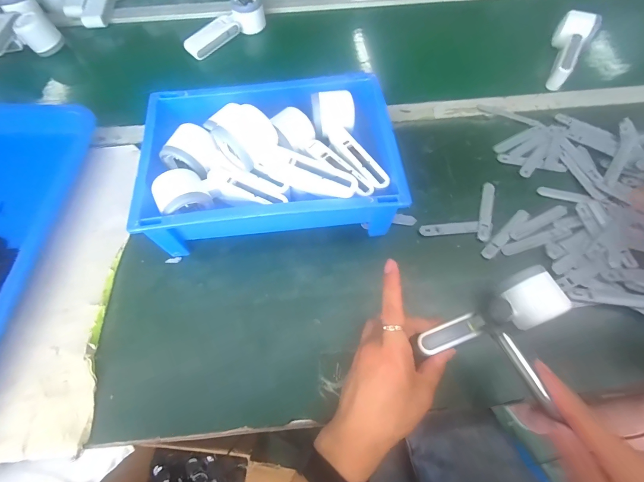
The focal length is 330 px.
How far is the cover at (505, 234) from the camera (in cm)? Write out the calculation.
Edge pixels: (525, 210), (484, 258)
Actual size ≈ 8.1 cm
Apparent size = √((525 − 484)² + (258 − 210)²) = 63 px
Distance = focal length × actual size / apparent size = 330 × 8.1 / 63 = 42.4 cm
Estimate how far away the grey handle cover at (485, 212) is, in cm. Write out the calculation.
Edge pixels: (489, 182), (483, 242)
Actual size ≈ 8.0 cm
Apparent size = √((489 − 483)² + (242 − 182)²) = 60 px
Distance = focal length × actual size / apparent size = 330 × 8.0 / 60 = 44.0 cm
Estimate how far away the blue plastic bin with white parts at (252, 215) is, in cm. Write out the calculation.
Edge pixels: (127, 220), (410, 192)
Actual size ≈ 36.3 cm
Apparent size = √((410 − 127)² + (220 − 192)²) = 284 px
Distance = focal length × actual size / apparent size = 330 × 36.3 / 284 = 42.2 cm
